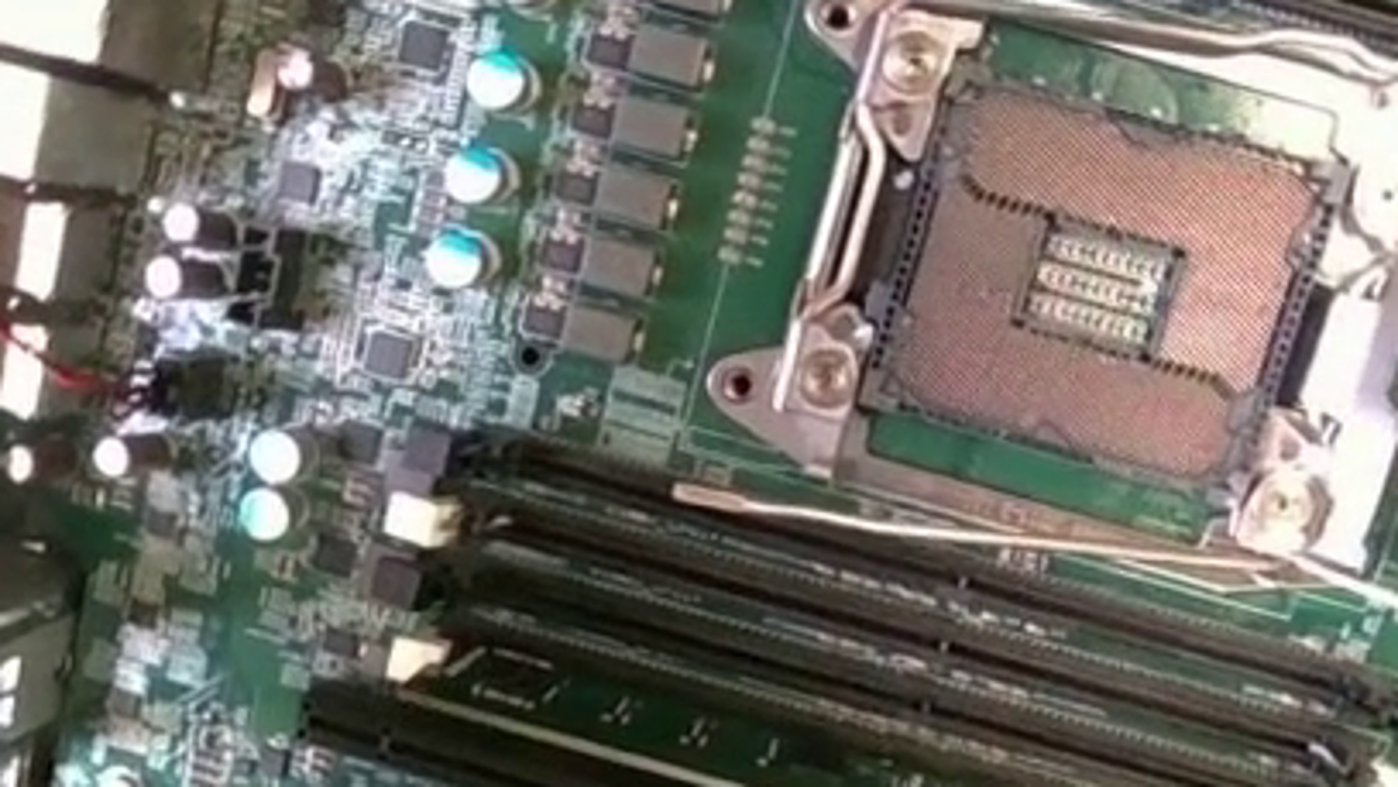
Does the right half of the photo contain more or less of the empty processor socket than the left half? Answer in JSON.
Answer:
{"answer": "more"}
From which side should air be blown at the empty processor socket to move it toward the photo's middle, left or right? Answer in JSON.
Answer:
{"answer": "right"}
